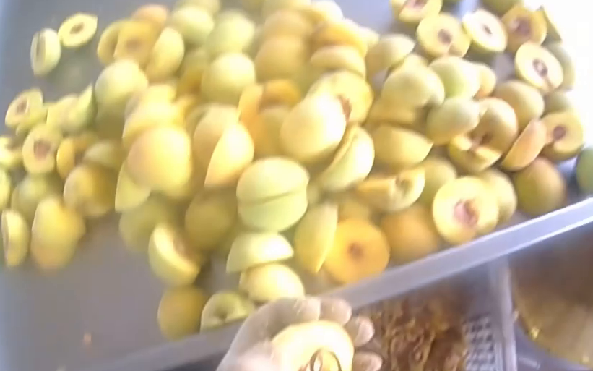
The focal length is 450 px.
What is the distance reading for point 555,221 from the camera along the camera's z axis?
1.290ft

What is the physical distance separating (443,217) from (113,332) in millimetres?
365

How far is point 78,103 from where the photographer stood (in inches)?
18.36

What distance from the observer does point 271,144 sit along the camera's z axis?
444 mm

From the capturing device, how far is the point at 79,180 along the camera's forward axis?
43.9cm

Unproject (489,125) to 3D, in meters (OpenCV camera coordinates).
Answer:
(0.206, -0.071, 0.450)

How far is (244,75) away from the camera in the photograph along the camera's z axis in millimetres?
461

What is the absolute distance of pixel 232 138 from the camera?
1.376 ft

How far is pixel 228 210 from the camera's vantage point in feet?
1.41

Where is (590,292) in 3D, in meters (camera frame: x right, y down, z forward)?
(0.393, 0.129, 0.489)

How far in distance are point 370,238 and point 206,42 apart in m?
0.29

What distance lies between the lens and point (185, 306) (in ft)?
1.36

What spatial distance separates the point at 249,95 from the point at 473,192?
246mm

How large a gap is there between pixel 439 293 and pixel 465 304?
6.0 cm

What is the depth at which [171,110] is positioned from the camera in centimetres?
43.2

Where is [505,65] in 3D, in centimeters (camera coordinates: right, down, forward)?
(27.5, -17.2, 54.2)

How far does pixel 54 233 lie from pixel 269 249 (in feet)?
0.85
